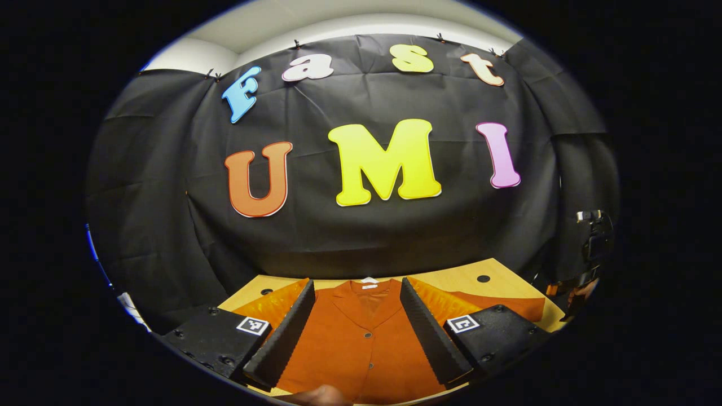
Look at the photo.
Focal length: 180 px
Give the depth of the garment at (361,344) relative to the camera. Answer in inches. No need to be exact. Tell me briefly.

Estimated at 12 in.

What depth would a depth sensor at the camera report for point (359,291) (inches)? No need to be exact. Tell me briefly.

Around 23 in.

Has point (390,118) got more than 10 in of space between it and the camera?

yep

